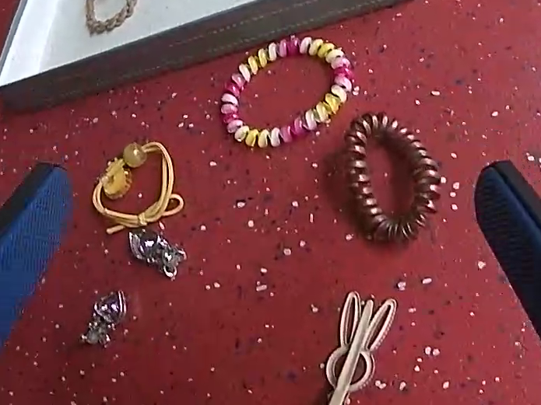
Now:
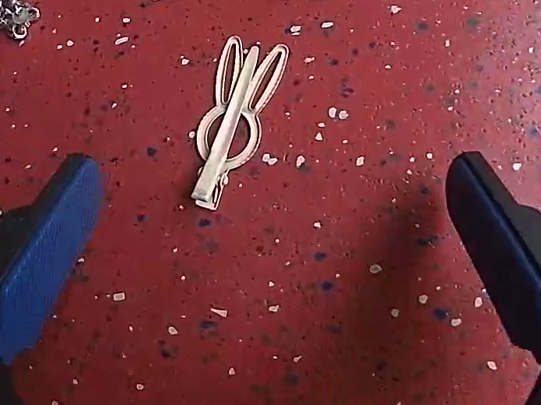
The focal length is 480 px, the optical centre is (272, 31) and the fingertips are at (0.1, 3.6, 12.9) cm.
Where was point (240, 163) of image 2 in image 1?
[359, 388]
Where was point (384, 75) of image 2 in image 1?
[469, 320]
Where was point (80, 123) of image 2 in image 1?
[232, 351]
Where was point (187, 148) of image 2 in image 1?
[319, 375]
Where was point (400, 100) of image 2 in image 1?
[479, 340]
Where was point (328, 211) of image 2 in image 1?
out of view
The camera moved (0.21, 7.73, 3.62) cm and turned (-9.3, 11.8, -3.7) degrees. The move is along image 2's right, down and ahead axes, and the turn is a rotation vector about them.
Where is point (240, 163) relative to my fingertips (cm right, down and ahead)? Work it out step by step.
Match in image 1: (359, 388)
Lens distortion: too large to triangulate
Estimated depth ≈ 13.7 cm
Right of the camera = (x - centre x) · depth / focal length = (240 - 272) · 13.7 / 480 = -0.9 cm
Down from the camera = (y - centre y) · depth / focal length = (163 - 31) · 13.7 / 480 = 3.8 cm
From the fingertips = (right, down, depth) - fingertips = (-0.9, 3.8, 13.7) - (0.1, 3.6, 12.9) = (-1.0, 0.2, 0.8) cm
Would closing now pinch that exact spot? maybe
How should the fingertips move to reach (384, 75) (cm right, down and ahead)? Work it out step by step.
Match in image 1: (469, 320)
Lens distortion: too large to triangulate
Estimated depth ≈ 14.4 cm
Right of the camera ≈ 3.5 cm
Down from the camera ≈ 1.4 cm
From the fingertips = (right, down, depth) - fingertips = (3.5, 1.4, 14.4) - (0.1, 3.6, 12.9) = (3.4, -2.2, 1.5) cm
Would closing now pinch that exact spot? no
